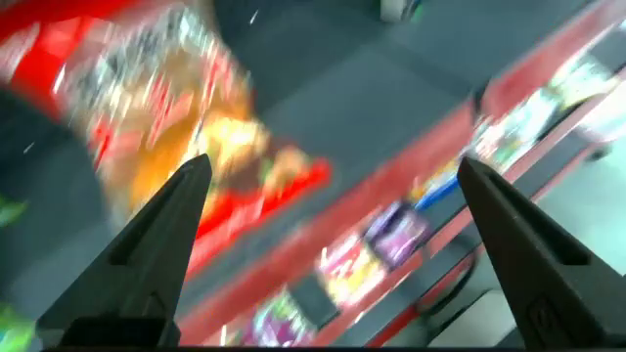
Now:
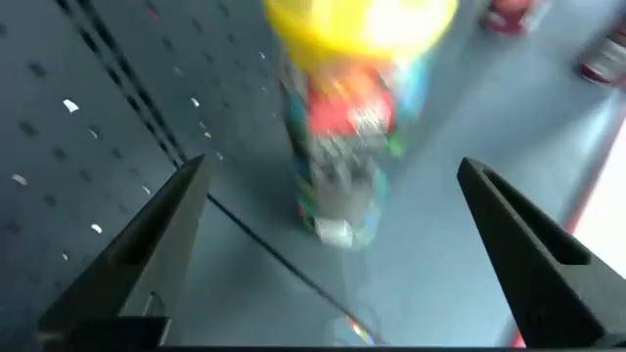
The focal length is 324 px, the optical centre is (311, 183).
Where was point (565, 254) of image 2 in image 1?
on the gripper
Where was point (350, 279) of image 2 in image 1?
[407, 31]
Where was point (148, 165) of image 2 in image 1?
out of view
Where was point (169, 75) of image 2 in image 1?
out of view
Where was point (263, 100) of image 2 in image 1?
out of view
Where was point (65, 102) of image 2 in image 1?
out of view
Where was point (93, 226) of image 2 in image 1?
out of view
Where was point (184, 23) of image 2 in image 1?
out of view
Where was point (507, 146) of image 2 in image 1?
out of view
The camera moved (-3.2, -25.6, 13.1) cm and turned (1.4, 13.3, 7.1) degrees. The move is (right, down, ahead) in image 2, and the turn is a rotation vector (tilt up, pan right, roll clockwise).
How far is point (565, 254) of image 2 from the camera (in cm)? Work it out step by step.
In image 1: it moves with the camera, so can't triangulate
Depth by eye ≈ 8.6 cm
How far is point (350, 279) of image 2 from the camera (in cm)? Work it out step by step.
In image 1: (407, 31)
Lens distortion: small
With the camera's turn undone = (407, 31) rotated by (-1.4, -13.3, -7.1) degrees = (311, 40)
Parallax in y = 40 − 279 = -239 px
Pixels from centre = 40 − 183 = -143 px
Depth = (focal length × move down − pixels from centre × move ahead) ÷ parallax = (324 × (-25.6) − (-143) × 13.1) ÷ (-239) = (-8294.4 − (-1873.3)) ÷ (-239) = -6421.1 ÷ (-239) = 26.9 cm
